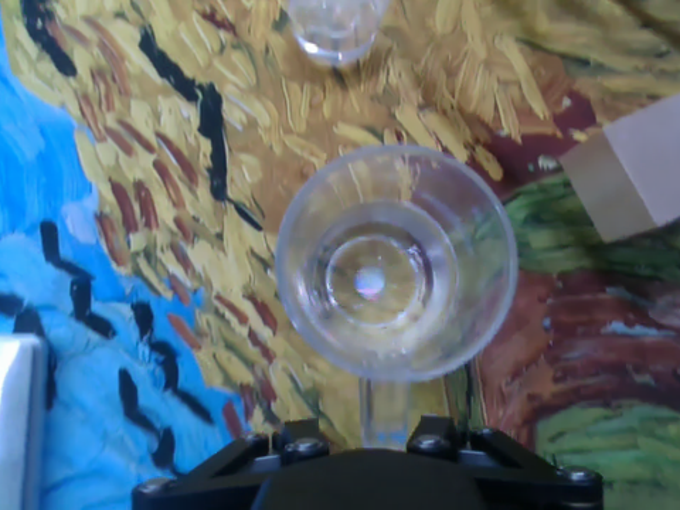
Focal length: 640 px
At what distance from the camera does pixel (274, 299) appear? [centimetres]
~36 centimetres.
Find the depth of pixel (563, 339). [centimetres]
~36 centimetres.
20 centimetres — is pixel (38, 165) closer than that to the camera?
No.
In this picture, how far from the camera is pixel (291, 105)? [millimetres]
~374 millimetres.
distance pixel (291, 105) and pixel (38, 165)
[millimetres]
~142 millimetres.
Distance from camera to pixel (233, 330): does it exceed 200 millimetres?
Yes.
